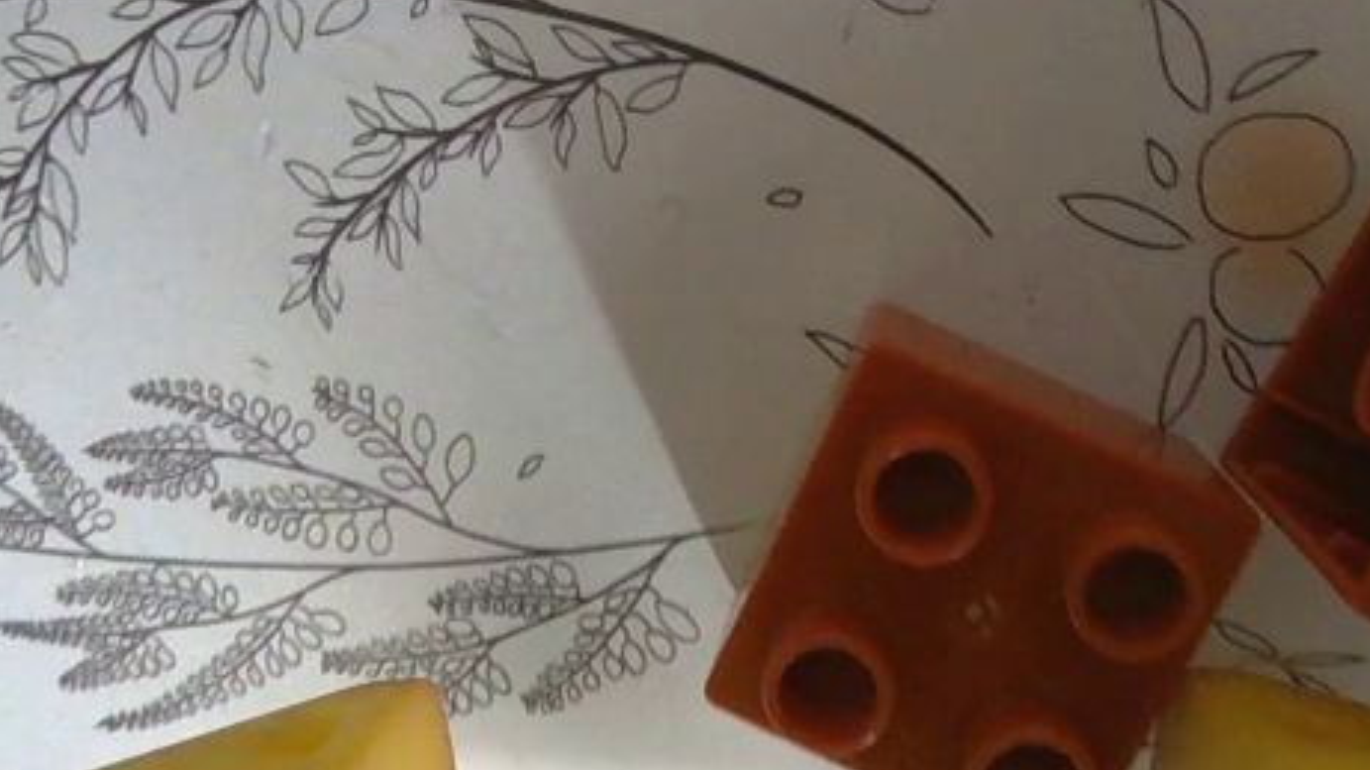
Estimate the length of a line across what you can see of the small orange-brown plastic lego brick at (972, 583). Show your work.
Actual size ≈ 3.1 cm
Edge pixels: (793, 501), (1182, 680)
Size in the image = √((1182 - 793)² + (680 - 501)²) = 428 px
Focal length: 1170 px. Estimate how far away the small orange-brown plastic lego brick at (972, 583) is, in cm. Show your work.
Depth = focal length × actual size / size in the image = 1170 × 3.1 / 428 = 8.5 cm
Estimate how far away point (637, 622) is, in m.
0.108
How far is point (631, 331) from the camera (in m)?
0.104
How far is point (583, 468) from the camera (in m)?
0.107
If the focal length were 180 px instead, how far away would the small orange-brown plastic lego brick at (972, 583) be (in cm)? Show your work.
Depth = focal length × actual size / size in the image = 180 × 3.1 / 428 = 1.3 cm
